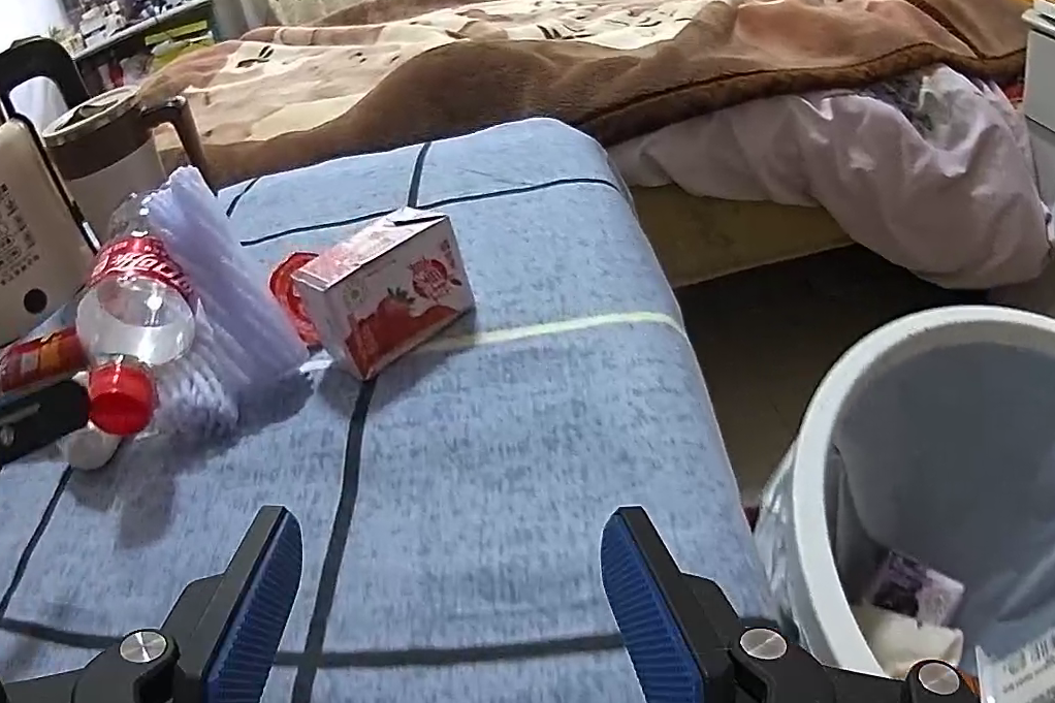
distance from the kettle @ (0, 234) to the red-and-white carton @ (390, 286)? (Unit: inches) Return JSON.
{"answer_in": 13.9}
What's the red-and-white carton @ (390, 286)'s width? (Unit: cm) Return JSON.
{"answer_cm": 7.5}
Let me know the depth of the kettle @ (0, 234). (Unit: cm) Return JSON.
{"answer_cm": 40.3}
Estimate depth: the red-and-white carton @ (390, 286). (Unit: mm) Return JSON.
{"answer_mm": 283}
